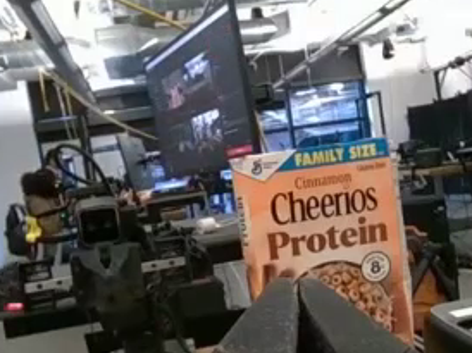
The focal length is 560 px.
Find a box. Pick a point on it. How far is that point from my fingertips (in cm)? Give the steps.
Where the fingertips would meet: at (301, 298), depth ≈ 10.9 cm
Box: at (317, 198), depth ≈ 72.1 cm
Forward = object depth − fingertip depth = 72.1 − 10.9 = 61.2 cm
Right of the fingertips ≈ 8.1 cm
Down from the fingertips ≈ -2.4 cm
Total distance = √(forward² + right² + down²) = √(61.2² + 8.1² + (-2.4)²) = 61.8 cm
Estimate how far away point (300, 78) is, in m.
5.21
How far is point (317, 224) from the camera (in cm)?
72.5
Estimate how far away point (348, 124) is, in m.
5.22
